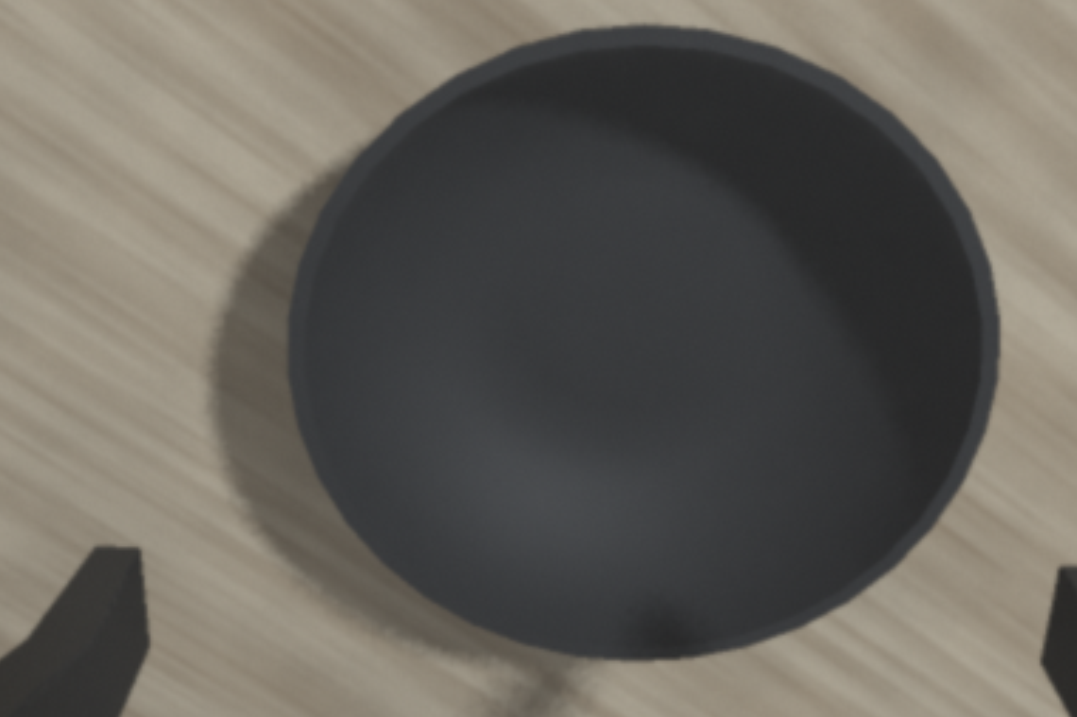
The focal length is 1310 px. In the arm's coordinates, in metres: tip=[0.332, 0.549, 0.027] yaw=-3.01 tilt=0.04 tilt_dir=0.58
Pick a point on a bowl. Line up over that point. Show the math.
Bowl: pixel (644, 344)
Where the gripper would land: (595, 283)
Error right in the picture ≈ 0.010 m
Error up in the picture ≈ -0.012 m
Picture right, in the arm's axes = (cos(yaw), sin(yaw)) = (cos(-3.01), sin(-3.01)) = (-0.991, -0.131)
Picture up, in the arm's axes = (-sin(yaw), cos(yaw)) = (0.131, -0.991)
Move = error right × picture right + error up × picture up = 0.010 × (-0.991, -0.131) + (-0.012) × (0.131, -0.991) = (-0.011, 0.011) m
Target = tip + move = (0.332, 0.549) + (-0.011, 0.011) = (0.321, 0.560) m
Length of the move = √((-0.011)² + 0.011²) = 0.016 m
Lined up before moving (within 0.02 m)? 0.016 < 0.02, so yes
